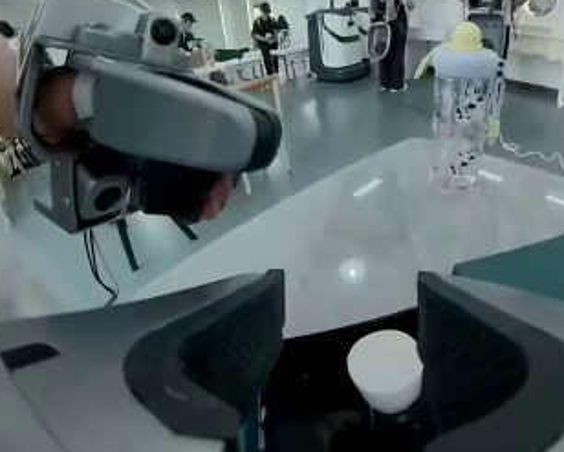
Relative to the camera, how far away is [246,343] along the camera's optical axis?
91 mm

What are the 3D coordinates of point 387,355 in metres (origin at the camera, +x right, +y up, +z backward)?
(0.056, -0.078, -0.154)

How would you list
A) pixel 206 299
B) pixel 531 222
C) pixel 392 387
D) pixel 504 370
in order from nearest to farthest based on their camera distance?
pixel 504 370 < pixel 206 299 < pixel 392 387 < pixel 531 222

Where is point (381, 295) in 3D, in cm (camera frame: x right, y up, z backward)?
(10.3, -7.9, -29.4)

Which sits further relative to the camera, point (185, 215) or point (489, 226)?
point (489, 226)

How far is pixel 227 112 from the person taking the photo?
9.1 cm

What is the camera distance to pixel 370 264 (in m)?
0.33

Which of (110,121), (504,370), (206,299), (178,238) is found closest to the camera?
(504,370)

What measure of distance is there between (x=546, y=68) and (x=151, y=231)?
162.07 inches

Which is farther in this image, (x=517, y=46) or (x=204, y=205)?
(x=517, y=46)

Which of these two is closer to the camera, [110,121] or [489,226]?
[110,121]

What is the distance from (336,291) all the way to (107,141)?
0.27m

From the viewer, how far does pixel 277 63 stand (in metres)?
3.54

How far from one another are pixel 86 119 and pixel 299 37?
4871 millimetres

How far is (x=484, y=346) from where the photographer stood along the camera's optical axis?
5.9 centimetres

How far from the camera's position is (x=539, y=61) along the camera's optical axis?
1874 mm

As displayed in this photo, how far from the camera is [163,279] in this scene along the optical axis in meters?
0.37

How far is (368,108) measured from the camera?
2475 millimetres

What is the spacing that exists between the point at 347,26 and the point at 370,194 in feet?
11.49

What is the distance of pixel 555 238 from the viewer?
0.511 feet

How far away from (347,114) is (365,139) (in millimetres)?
618

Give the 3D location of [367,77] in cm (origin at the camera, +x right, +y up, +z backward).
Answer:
(113.3, 200.5, -327.1)

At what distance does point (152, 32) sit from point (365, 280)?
30.3cm
